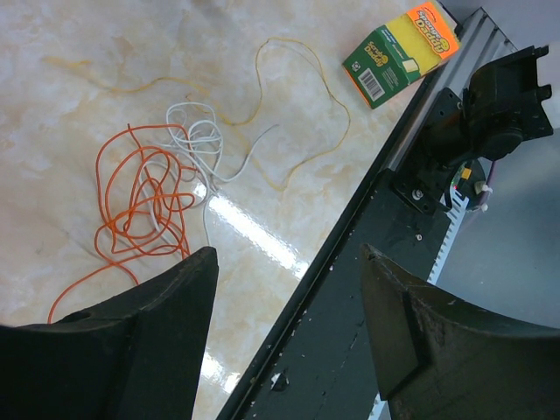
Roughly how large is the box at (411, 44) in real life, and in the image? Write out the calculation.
True size: about 13.8 cm
Endpoints: (354, 83), (447, 20)
Apparent size = sqrt((447 - 354)^2 + (83 - 20)^2) = 112 px
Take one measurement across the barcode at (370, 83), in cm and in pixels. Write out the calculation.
True size: about 3.6 cm
Endpoints: (363, 72), (379, 97)
Apparent size = sqrt((379 - 363)^2 + (97 - 72)^2) = 30 px
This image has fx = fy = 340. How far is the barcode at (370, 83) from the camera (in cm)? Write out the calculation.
Distance from the camera = focal length * true size / apparent size = 340 * 3.6 / 30 = 40.8 cm
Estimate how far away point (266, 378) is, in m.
0.311
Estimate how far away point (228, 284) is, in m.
0.316
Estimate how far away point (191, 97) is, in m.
0.339
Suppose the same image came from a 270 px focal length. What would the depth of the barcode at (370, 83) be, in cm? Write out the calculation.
Distance from the camera = focal length * true size / apparent size = 270 * 3.6 / 30 = 32.4 cm
